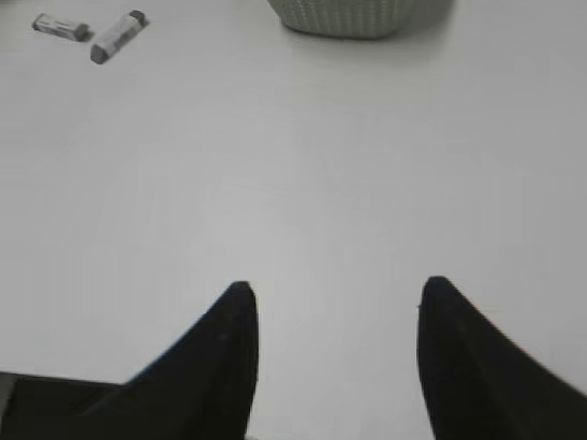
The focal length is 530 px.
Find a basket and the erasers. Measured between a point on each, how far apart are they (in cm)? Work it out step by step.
Basket: at (341, 2), depth: about 43.1 cm
Erasers: at (61, 27), depth: about 50.2 cm
Gap in the image plane: about 26.5 cm
Depth gap = 50.2 - 43.1 = 7.1 cm
Distance = sqrt(gap in the image plane^2 + depth gap^2) = sqrt(26.5^2 + 7.1^2) = 27.4 cm
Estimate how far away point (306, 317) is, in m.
0.354
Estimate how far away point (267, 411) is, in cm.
32.8
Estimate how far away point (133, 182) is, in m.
0.419
